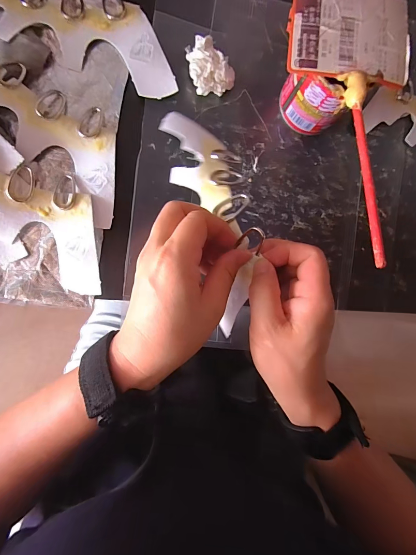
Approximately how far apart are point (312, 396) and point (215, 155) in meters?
0.215

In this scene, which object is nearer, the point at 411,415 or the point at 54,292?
the point at 54,292

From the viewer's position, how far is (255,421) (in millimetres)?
266

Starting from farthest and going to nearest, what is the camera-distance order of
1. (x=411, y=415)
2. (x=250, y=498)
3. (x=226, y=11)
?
(x=411, y=415) > (x=226, y=11) > (x=250, y=498)

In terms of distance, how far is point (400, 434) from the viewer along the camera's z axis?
1.172 metres

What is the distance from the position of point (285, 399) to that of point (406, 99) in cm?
32.8

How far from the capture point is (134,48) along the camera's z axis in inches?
10.63

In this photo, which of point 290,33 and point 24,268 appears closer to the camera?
point 290,33

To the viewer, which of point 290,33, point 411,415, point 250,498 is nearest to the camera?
point 290,33

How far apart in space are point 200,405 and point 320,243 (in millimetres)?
201

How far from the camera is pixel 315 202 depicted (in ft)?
0.984

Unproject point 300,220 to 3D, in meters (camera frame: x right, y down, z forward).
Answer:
(0.096, -0.059, 0.299)

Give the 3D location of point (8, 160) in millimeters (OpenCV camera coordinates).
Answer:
(-175, -103, 253)

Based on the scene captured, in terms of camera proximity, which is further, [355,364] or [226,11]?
[355,364]

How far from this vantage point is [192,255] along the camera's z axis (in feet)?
0.580

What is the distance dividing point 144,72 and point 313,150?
18.2 cm

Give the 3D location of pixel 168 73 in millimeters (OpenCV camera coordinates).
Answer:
(-37, -192, 271)

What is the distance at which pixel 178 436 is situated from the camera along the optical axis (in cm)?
26.1

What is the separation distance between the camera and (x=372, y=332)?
121.6 cm

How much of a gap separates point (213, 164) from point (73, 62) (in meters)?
0.169

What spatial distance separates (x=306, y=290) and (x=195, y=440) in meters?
0.175

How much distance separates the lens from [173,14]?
278mm

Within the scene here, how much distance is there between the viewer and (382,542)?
0.710 ft
